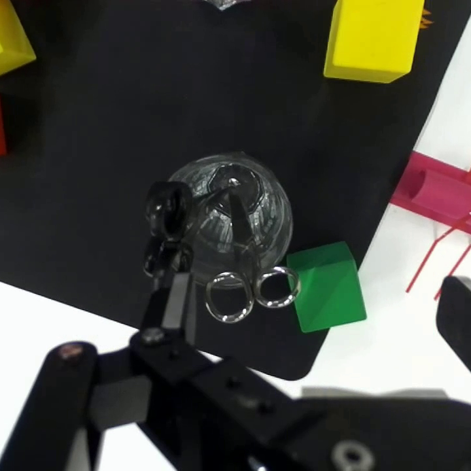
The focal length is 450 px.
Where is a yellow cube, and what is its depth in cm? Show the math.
Position in the image: (375, 27)
Endpoints: (330, 34), (415, 42)
Size in the image = √((415 − 330)² + (42 − 34)²) = 85 px
Actual size ≈ 5.3 cm
Depth = focal length × actual size / size in the image = 450 × 5.3 / 85 = 28.1 cm
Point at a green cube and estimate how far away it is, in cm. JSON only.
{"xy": [328, 303], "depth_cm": 33.2}
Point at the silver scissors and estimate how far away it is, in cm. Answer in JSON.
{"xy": [241, 236], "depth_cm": 23.7}
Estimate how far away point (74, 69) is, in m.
0.354
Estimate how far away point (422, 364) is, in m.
0.400
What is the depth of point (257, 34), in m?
0.336
